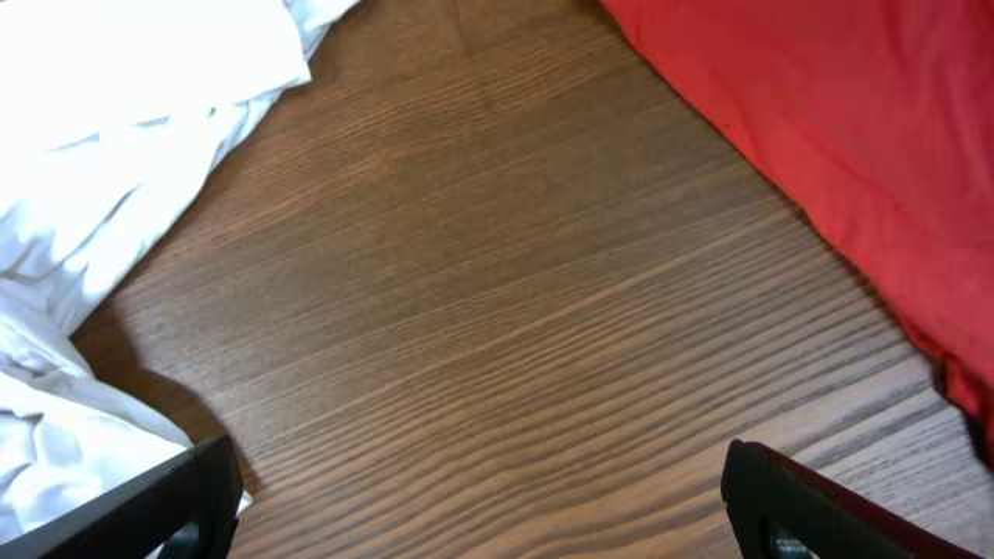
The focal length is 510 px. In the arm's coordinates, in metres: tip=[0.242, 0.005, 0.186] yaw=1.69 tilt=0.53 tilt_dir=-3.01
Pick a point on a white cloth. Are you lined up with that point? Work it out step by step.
White cloth: at (152, 118)
Where the gripper would land: (496, 374)
Gap right in the picture: about -0.216 m
Gap up in the picture: about 0.156 m
Picture right, in the arm's axes = (cos(yaw), sin(yaw)) = (cos(1.69), sin(1.69)) = (-0.119, 0.993)
Picture up, in the arm's axes = (-sin(yaw), cos(yaw)) = (-0.993, -0.119)
Move = gap right * picture right + gap up * picture up = -0.216 * (-0.119, 0.993) + 0.156 * (-0.993, -0.119) = (-0.129, -0.233) m
Goal = tip + move = (0.242, 0.005) + (-0.129, -0.233) = (0.113, -0.228) m
Length of the move = sqrt((-0.129)^2 + (-0.233)^2) = 0.266 m
Lined up (within 0.02 m)? 0.266 >= 0.02, so no
